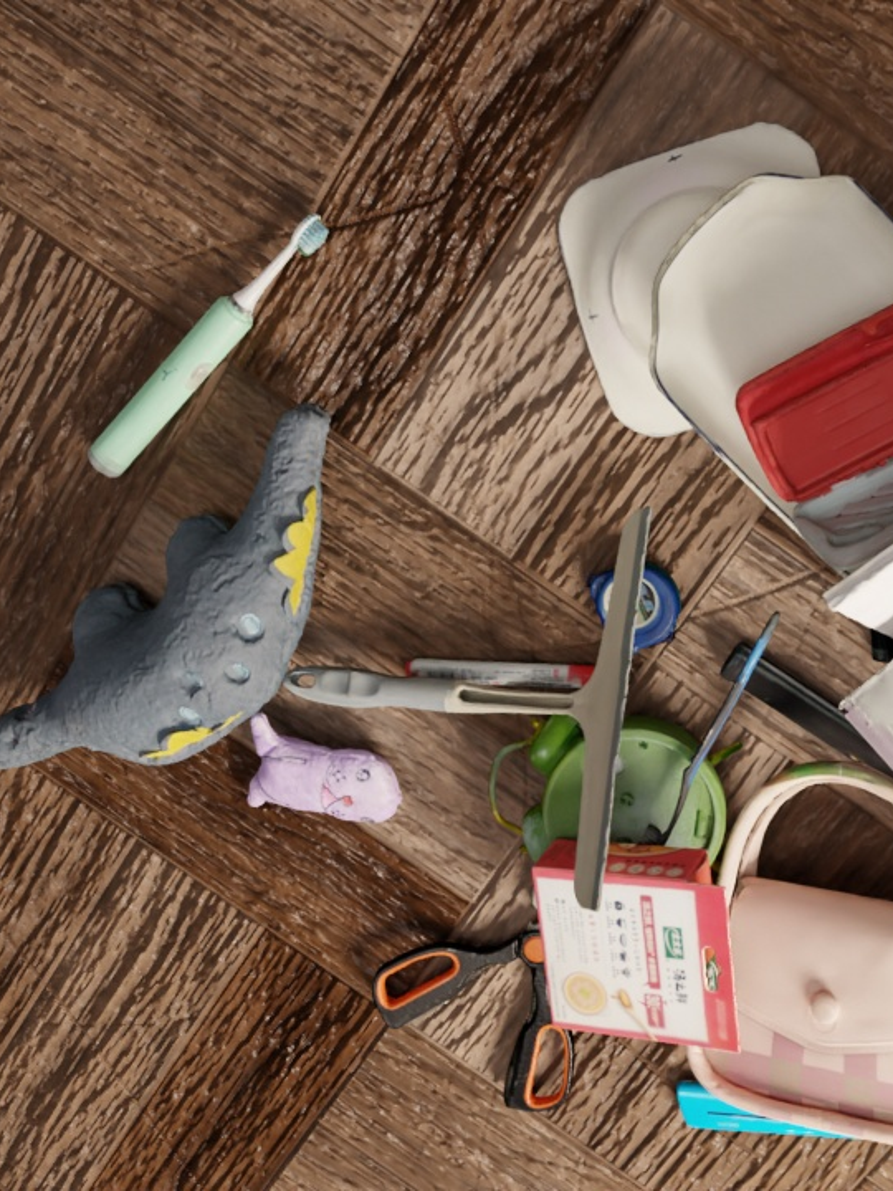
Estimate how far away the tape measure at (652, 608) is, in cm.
96.1
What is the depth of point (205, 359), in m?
0.95
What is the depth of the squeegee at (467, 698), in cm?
96.5
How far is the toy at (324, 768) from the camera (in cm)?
101.8
